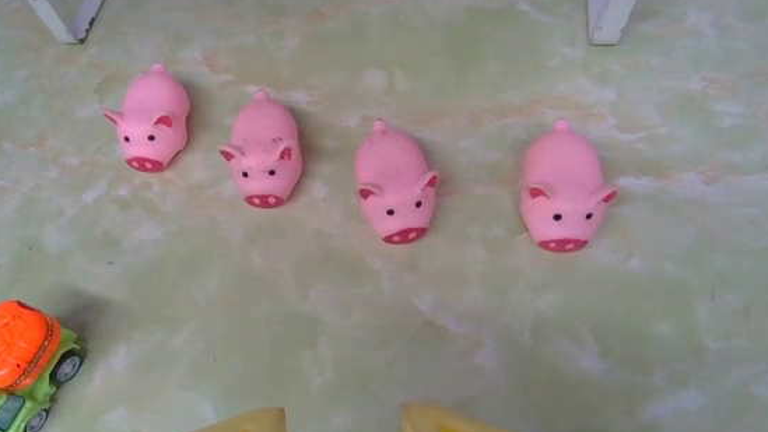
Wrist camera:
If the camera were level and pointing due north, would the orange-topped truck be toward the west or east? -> west
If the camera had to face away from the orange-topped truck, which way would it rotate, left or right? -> right
